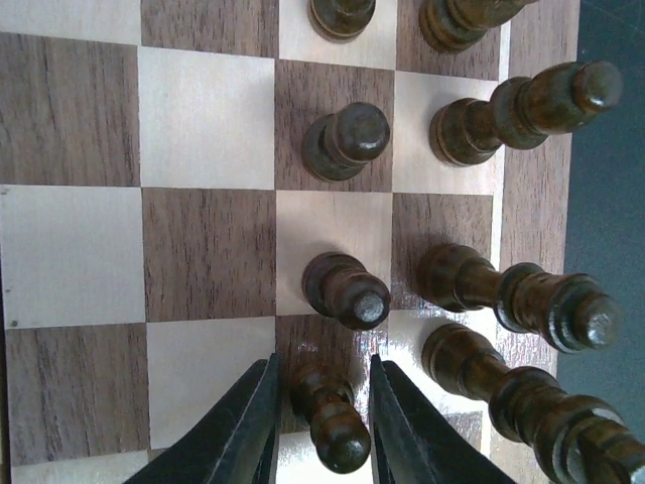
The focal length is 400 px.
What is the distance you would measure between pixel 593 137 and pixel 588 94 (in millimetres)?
95

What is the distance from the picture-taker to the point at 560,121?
0.070 meters

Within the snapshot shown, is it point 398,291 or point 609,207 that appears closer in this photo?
point 398,291

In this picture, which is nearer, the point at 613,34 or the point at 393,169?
the point at 393,169

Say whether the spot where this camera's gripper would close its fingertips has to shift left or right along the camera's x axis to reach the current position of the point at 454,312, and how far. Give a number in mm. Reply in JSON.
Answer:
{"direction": "right", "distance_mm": 32}

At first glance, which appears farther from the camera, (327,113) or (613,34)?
(613,34)

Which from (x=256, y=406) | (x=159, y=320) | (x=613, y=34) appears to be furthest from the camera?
(x=613, y=34)

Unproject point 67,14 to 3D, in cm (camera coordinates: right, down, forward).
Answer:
(-5.4, -4.8, 8.2)

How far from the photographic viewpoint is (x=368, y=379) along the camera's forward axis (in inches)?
4.08

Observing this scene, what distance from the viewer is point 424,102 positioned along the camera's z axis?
0.331 ft

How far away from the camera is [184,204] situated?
3.54 inches

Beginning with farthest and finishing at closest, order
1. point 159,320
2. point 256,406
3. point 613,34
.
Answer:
point 613,34 > point 159,320 > point 256,406

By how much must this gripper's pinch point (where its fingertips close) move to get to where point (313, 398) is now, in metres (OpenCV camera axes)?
(-0.003, 0.002, -0.007)

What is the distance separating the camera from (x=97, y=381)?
0.290ft

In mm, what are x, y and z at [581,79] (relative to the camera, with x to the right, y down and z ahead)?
(43, -27, 65)

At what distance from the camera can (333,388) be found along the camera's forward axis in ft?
0.298

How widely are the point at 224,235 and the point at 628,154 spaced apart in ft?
0.492

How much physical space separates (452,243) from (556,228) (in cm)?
3.6

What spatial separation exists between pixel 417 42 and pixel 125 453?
0.122 meters

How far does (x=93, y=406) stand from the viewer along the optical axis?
89mm

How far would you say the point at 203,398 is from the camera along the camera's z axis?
0.094 m

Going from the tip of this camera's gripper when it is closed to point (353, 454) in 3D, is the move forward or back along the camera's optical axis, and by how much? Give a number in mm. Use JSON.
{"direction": "back", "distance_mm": 20}

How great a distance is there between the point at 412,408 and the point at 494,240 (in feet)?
0.199

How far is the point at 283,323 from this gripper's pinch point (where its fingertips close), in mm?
17

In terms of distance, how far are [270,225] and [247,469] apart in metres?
0.051

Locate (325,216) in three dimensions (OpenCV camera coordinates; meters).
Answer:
(0.000, -0.007, 0.097)

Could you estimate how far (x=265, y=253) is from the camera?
9.5 cm
